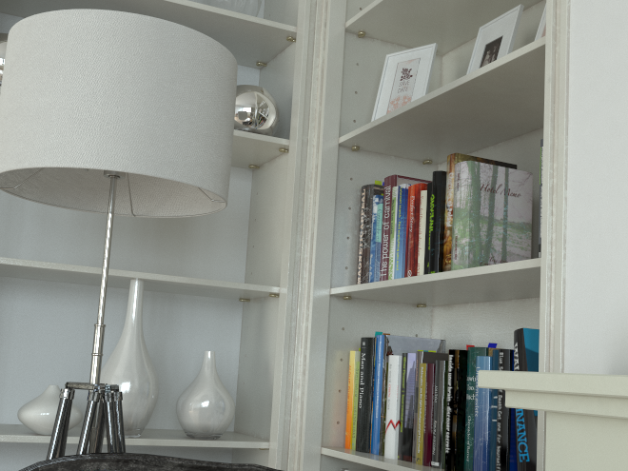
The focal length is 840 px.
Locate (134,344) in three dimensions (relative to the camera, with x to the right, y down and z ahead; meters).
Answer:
(-0.45, 0.27, 2.09)

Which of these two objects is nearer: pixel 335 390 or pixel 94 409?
pixel 94 409

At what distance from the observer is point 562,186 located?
138 cm

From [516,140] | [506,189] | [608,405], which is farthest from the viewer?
[516,140]

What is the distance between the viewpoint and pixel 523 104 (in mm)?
1878

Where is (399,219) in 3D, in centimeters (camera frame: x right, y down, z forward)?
(21, -4, 209)

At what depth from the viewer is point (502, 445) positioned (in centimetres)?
159

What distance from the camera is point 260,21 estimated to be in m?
2.33

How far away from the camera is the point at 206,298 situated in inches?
98.8

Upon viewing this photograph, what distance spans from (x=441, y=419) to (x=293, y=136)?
34.9 inches

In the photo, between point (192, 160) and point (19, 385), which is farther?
point (19, 385)

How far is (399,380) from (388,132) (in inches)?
24.6

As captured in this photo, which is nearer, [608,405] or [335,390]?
[608,405]

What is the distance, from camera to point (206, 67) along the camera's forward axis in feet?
4.82

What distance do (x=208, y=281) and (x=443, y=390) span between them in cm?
69

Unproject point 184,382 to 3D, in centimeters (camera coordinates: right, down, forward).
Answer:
(-38, 43, 245)

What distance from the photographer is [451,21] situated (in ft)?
7.38

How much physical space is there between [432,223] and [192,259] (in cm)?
86

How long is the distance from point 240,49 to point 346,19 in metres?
0.35

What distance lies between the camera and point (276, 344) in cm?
223

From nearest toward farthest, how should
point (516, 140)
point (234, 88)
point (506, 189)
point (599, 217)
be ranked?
point (599, 217) → point (234, 88) → point (506, 189) → point (516, 140)

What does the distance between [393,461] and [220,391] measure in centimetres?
51

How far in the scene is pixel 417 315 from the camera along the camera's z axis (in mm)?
2341
